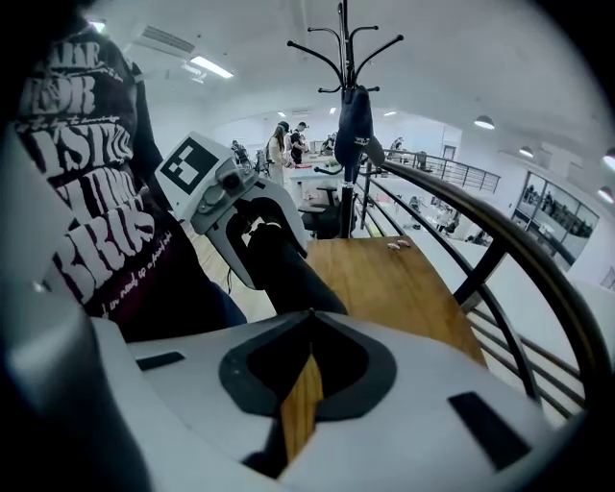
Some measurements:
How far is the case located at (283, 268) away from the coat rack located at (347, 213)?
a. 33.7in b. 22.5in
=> b.
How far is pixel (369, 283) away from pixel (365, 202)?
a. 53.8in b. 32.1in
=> a.
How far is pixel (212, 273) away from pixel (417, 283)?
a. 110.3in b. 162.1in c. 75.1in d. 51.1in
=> c.
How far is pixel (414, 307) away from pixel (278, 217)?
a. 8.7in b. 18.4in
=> b.
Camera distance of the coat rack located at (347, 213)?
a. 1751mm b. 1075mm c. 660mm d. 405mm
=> c.
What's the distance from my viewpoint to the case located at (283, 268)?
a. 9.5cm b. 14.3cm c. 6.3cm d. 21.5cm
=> b.
